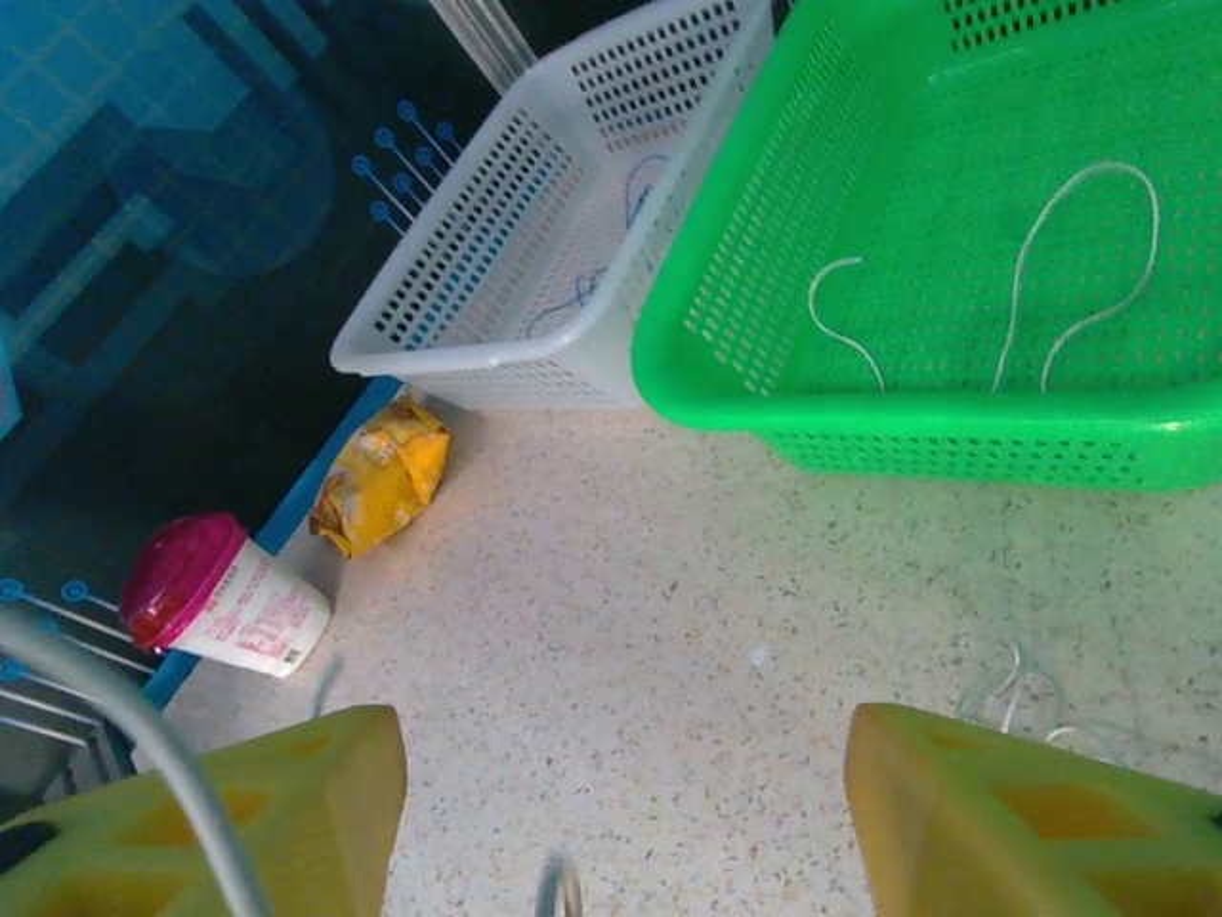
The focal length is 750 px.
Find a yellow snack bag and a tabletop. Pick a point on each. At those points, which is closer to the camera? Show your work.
Yellow snack bag: at (382, 469), depth ≈ 52.4 cm
Tabletop: at (667, 575), depth ≈ 38.7 cm
Depths: 38.7 < 52.4
Closer to the camera: tabletop
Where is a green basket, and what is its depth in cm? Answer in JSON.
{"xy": [917, 409], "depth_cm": 23.9}
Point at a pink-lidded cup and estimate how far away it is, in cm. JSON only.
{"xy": [210, 593], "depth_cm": 45.4}
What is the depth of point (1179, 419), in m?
0.194
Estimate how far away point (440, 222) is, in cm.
58.9
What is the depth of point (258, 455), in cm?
68.8
